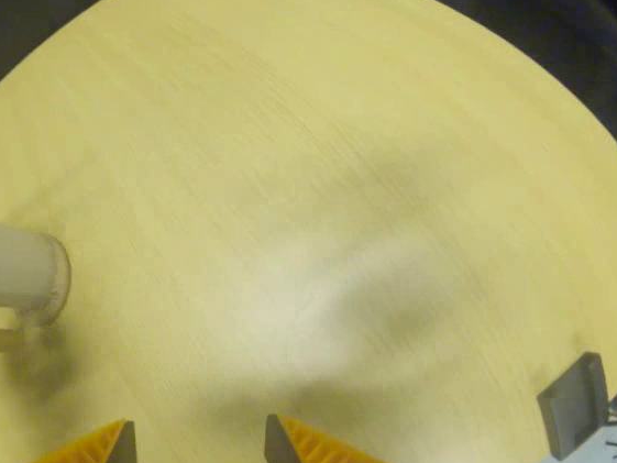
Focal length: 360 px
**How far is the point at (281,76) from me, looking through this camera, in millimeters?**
Around 302 mm.

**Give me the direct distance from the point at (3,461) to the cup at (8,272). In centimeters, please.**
Around 30.8 cm.

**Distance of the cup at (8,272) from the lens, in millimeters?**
Around 202 mm.

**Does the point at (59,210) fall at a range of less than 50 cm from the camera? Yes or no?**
Yes.

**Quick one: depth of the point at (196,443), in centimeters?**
Around 21.7 cm.

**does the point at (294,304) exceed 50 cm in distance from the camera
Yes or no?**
No.

